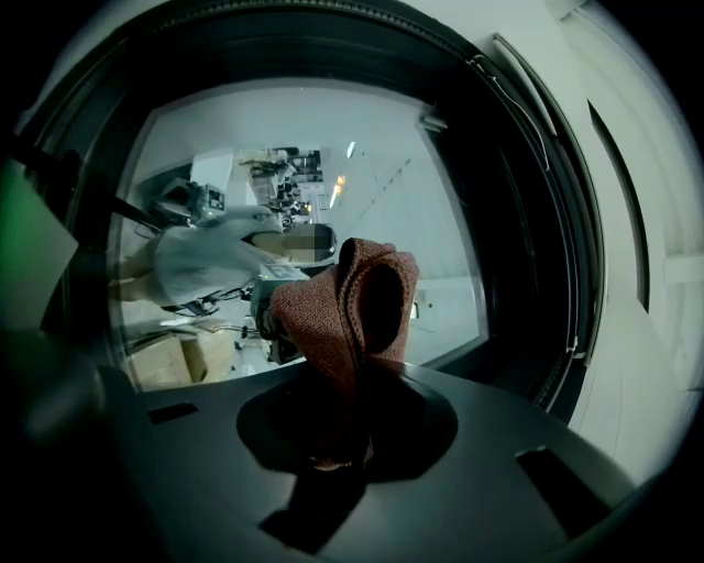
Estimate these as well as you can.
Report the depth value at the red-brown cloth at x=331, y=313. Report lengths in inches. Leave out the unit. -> 3.6
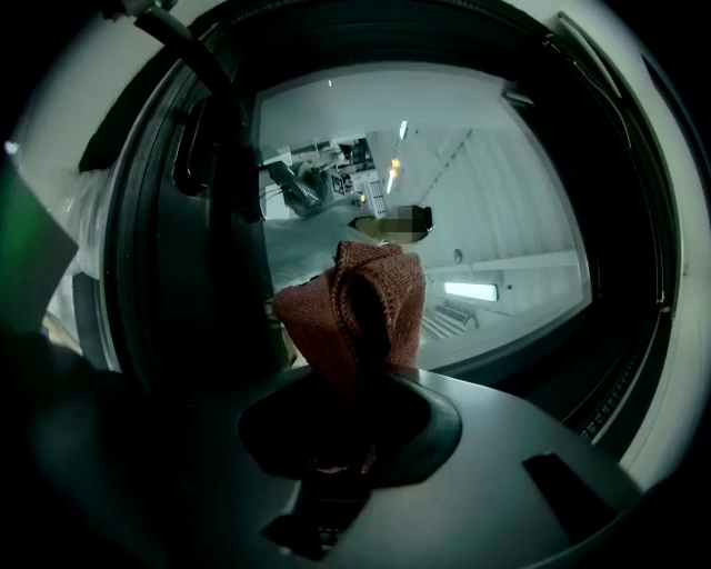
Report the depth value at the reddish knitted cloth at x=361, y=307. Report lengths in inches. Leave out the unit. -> 3.8
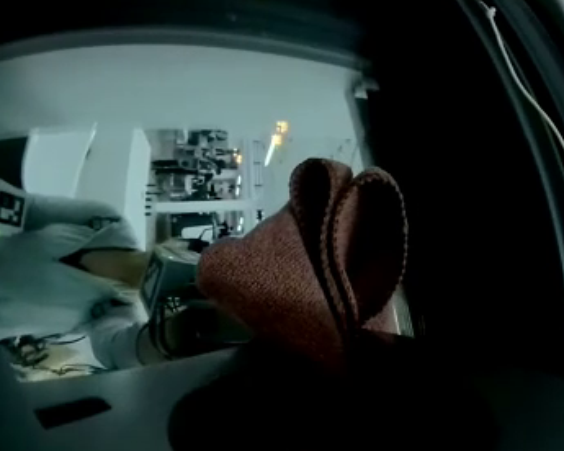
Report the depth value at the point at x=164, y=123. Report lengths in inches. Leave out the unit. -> 19.7
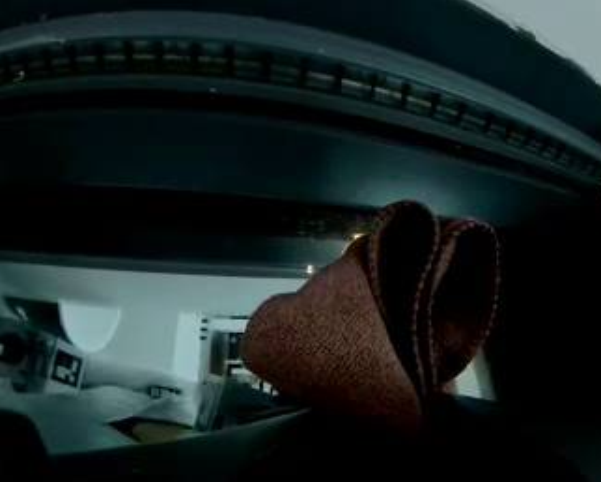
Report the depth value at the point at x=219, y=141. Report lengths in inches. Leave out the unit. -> 5.7
